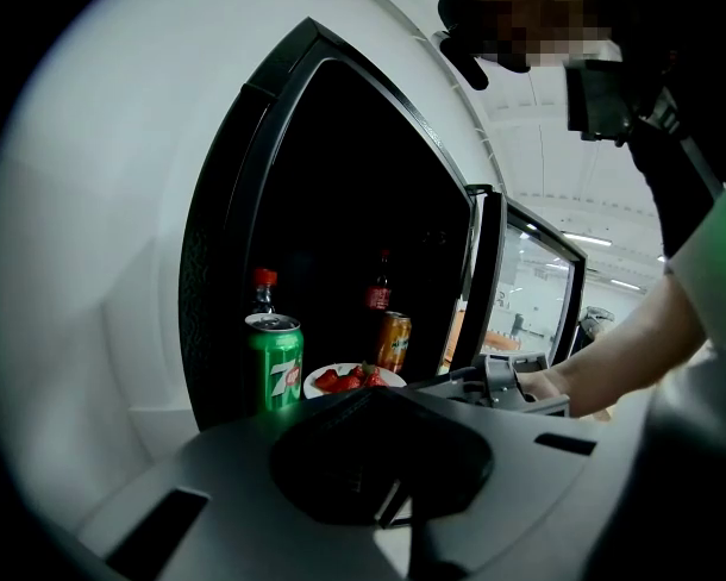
1. Which has the lower depth value, point (x=534, y=325) or point (x=511, y=192)?
Point (x=534, y=325).
2. farther from camera: point (x=275, y=399) than point (x=512, y=172)?
No.
3. Is point (x=293, y=347) or is point (x=396, y=333) the farther one from the camera?
Point (x=396, y=333).
4. Determine whether point (x=292, y=386) is located at a distance greater than 30 cm from the camera.
No.
5. What's the straight distance from point (x=511, y=192) over to point (x=396, y=333)?
Approx. 341.7 cm.
